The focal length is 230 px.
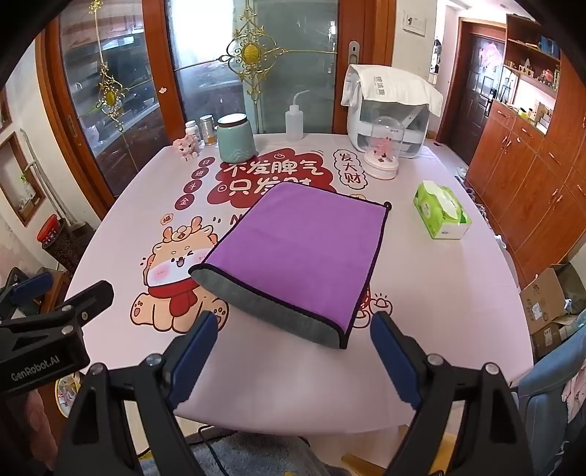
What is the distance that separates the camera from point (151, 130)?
151.5 cm

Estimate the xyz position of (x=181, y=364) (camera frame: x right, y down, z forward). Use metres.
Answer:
(-0.043, 0.044, 0.071)

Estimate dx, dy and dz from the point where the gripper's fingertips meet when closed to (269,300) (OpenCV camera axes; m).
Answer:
(-0.040, 0.040, 0.220)

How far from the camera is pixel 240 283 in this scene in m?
0.367

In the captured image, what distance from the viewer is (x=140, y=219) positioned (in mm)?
505

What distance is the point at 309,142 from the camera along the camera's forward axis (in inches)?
28.36

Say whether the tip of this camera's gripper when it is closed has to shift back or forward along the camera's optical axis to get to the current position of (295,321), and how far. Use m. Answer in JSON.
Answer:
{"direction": "forward", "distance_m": 0.200}

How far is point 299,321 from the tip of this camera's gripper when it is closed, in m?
0.210

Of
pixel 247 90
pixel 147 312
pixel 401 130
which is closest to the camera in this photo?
pixel 147 312

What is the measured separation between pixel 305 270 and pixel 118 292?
0.406 metres

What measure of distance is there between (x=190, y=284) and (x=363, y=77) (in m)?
0.678

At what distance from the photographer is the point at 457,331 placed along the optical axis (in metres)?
0.313

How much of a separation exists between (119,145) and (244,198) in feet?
3.520

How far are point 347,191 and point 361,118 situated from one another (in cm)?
26.5

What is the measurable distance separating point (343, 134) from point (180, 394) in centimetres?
92.5

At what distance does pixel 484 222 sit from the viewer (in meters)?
0.484

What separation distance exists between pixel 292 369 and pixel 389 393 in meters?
0.155

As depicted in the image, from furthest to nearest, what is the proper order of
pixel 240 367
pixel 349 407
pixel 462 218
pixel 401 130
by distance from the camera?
1. pixel 401 130
2. pixel 462 218
3. pixel 240 367
4. pixel 349 407

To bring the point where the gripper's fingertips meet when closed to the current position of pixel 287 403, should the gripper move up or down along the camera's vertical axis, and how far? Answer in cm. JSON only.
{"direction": "down", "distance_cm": 18.0}

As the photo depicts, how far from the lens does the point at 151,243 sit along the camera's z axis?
0.451 meters

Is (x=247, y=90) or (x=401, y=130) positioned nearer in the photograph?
(x=401, y=130)

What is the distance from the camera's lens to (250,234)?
0.451 metres

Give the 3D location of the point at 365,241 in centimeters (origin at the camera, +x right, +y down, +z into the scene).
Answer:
(14.5, -2.2, 43.6)

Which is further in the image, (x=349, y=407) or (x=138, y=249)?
(x=138, y=249)

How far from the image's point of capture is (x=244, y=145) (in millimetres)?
596

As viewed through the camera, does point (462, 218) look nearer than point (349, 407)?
No

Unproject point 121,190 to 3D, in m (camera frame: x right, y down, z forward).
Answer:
(-1.076, -0.385, 1.052)
